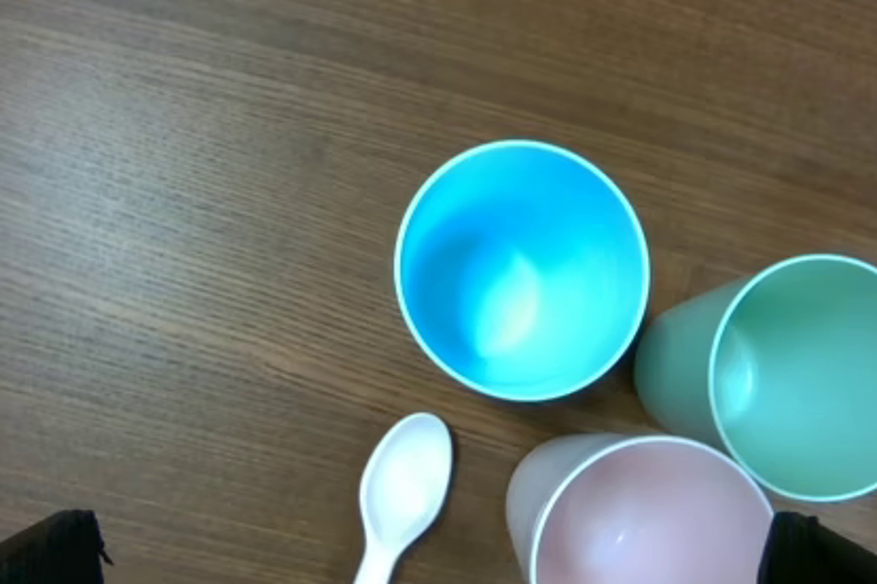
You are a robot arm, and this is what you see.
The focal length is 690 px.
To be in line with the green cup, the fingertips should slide 141 millimeters right.
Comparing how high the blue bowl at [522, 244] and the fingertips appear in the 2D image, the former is higher.
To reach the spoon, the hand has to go left.
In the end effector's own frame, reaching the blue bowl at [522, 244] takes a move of 35 millimeters right, 29 millimeters down and 188 millimeters forward.
